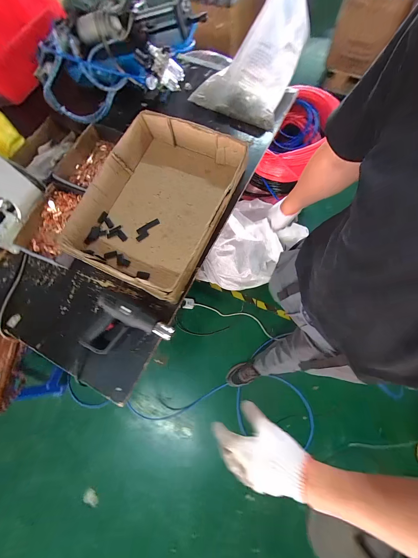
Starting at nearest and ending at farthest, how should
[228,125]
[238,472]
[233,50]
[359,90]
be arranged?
[359,90], [238,472], [228,125], [233,50]

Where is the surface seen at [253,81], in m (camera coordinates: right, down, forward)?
(0.149, -0.667, 0.785)

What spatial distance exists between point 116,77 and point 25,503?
6.543 feet

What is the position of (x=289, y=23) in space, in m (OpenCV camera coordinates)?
(0.243, -0.773, 0.705)

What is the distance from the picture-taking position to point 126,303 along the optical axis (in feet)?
2.130

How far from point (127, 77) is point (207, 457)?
5.689 feet

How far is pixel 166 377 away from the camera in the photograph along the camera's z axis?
1365mm

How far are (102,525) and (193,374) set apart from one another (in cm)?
84.2

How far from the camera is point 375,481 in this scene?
0.322 meters

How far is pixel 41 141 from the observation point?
2.586 ft

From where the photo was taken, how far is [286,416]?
4.179 ft

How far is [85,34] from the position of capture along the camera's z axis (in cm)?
71.8

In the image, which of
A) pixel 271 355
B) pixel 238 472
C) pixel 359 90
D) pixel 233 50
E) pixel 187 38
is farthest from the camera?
pixel 233 50

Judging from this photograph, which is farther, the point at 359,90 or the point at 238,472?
the point at 238,472

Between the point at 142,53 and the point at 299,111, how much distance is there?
0.786 metres

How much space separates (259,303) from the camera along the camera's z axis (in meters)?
1.422

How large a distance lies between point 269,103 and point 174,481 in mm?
1783

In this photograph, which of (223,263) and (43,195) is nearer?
(43,195)

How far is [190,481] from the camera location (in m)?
1.234

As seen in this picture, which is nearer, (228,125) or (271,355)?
(228,125)

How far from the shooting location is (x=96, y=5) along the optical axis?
662 millimetres

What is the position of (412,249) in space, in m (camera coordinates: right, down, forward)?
(0.186, -0.027, 0.213)

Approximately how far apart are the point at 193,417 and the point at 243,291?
0.774m
